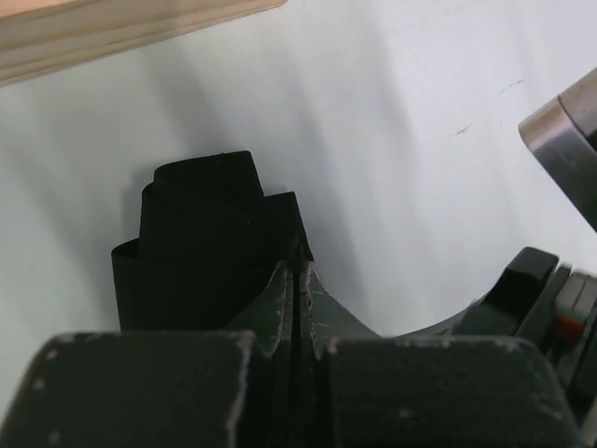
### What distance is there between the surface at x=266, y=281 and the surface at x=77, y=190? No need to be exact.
85 millimeters.

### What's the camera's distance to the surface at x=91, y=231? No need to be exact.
150 millimeters.

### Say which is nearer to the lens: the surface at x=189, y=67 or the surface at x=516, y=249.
The surface at x=189, y=67.

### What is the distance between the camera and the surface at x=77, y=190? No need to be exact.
147 millimeters.

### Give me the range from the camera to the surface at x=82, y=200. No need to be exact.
148 millimeters.

